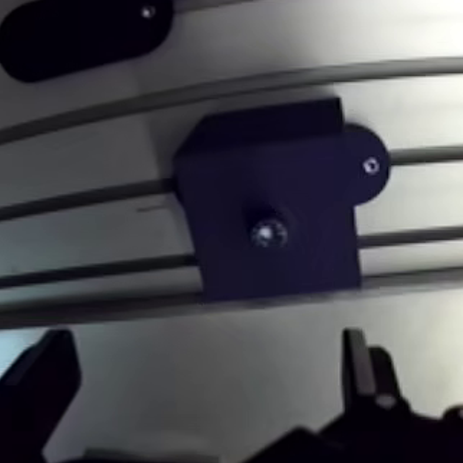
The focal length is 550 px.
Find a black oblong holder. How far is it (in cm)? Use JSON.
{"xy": [278, 166], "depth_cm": 22.8}
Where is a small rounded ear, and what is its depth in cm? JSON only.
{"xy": [365, 151], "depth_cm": 28.2}
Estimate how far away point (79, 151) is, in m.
0.295
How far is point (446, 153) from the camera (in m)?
0.299
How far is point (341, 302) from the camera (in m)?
0.335
